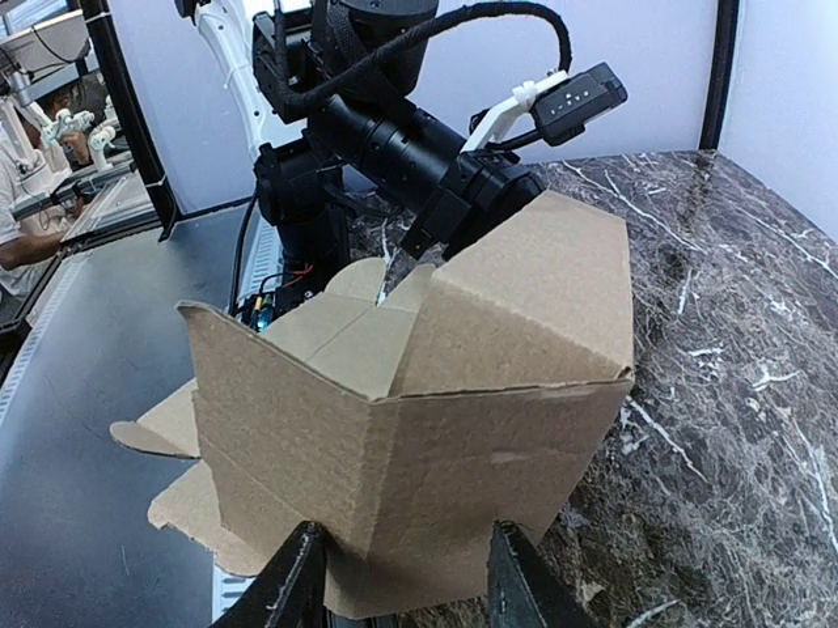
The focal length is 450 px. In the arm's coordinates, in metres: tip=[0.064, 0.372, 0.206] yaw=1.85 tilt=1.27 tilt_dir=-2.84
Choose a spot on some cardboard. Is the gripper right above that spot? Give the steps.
Cardboard: at (414, 419)
Going straight down, the gripper lands at: (408, 542)
Offset right in the image ≈ 0.004 m
Offset up in the image ≈ 0.011 m
Image right, in the arm's axes = (cos(yaw), sin(yaw)) = (cos(1.85), sin(1.85)) = (-0.276, 0.961)
Image up, in the arm's axes = (-sin(yaw), cos(yaw)) = (-0.961, -0.276)
Move = offset right × image right + offset up × image up = 0.004 × (-0.276, 0.961) + 0.011 × (-0.961, -0.276) = (-0.012, 0.001) m
New position = tip + move = (0.064, 0.372) + (-0.012, 0.001) = (0.052, 0.373) m
Distance to move = √((-0.012)² + 0.001²) = 0.012 m
Lined up (within 0.02 m)? 0.012 < 0.02, so yes
